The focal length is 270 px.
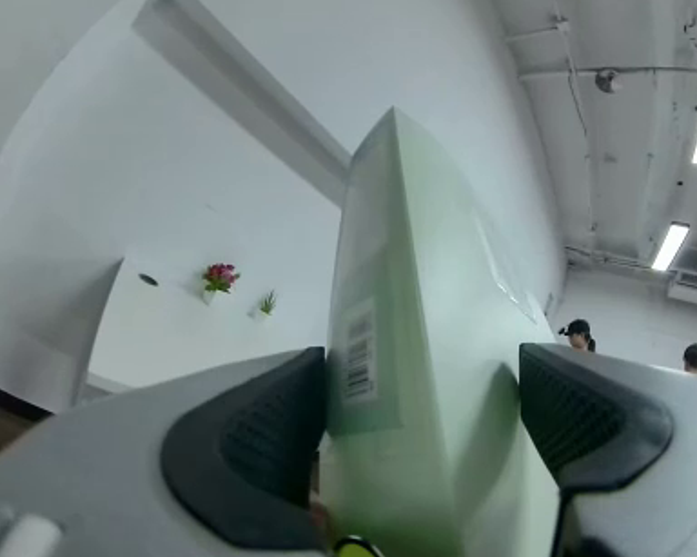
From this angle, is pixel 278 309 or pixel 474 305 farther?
pixel 278 309

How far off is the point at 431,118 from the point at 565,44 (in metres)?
1.230

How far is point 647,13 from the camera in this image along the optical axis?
514mm

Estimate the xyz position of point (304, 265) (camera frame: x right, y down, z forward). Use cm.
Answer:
(-19.2, -5.2, 122.2)

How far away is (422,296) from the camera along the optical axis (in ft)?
0.255

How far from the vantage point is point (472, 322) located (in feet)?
0.294

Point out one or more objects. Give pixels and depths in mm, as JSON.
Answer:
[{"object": "flat box", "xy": [420, 358], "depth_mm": 70}]

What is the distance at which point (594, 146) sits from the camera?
5.891 ft

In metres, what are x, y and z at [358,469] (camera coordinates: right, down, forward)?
(0.000, 0.052, 0.071)

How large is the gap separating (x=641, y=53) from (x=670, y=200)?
1940 mm

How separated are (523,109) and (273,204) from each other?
2115 millimetres

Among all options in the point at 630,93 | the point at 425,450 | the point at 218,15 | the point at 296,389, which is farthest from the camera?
the point at 630,93

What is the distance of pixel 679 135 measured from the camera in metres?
1.028

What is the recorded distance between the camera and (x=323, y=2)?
0.697m

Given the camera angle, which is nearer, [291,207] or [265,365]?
[265,365]

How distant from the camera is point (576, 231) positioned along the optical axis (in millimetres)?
2980

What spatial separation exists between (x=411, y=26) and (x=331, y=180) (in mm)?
825

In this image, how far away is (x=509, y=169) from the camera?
1745 millimetres
